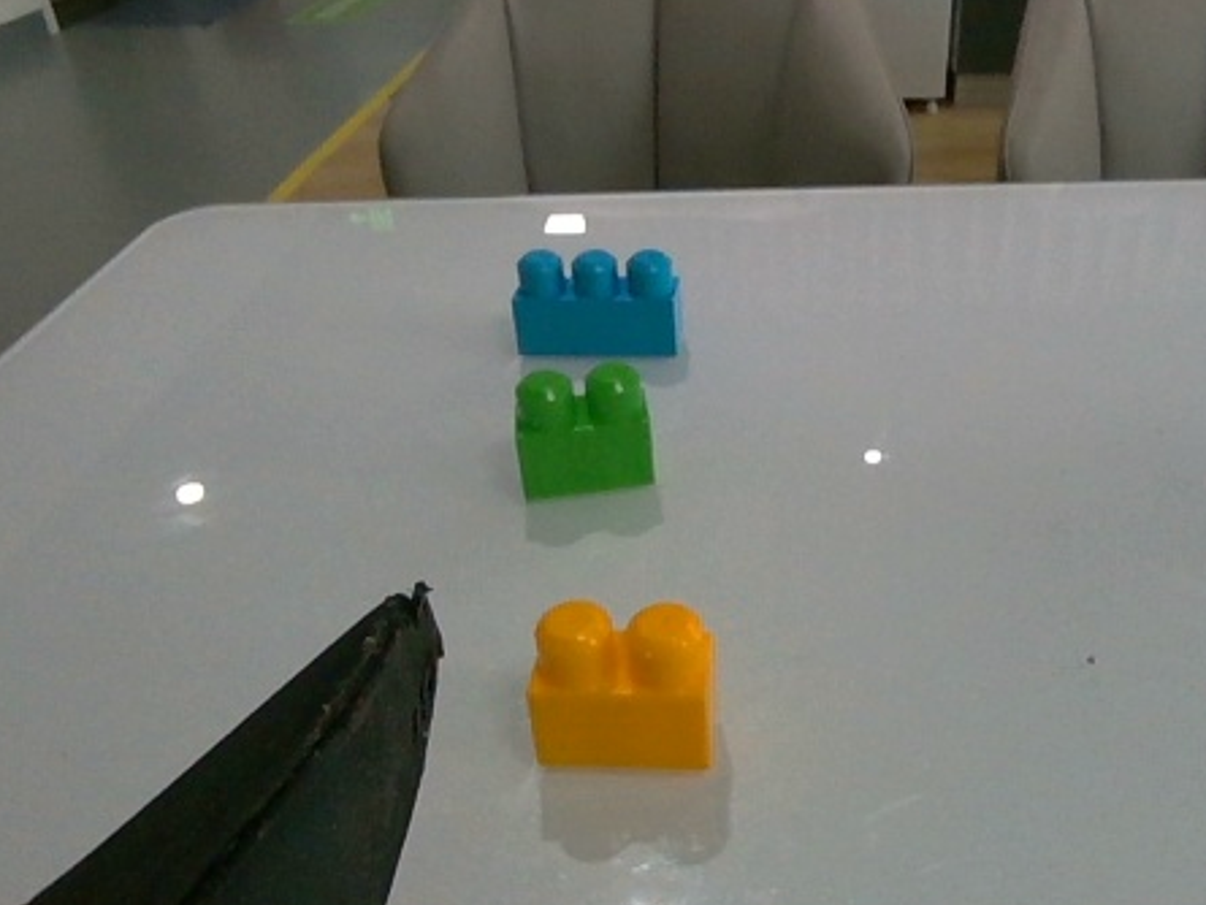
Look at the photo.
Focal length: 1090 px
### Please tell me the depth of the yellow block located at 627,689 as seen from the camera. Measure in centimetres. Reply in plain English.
The camera is 36.8 centimetres from the yellow block located at 627,689.

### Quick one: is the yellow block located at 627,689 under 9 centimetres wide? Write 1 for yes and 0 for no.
1

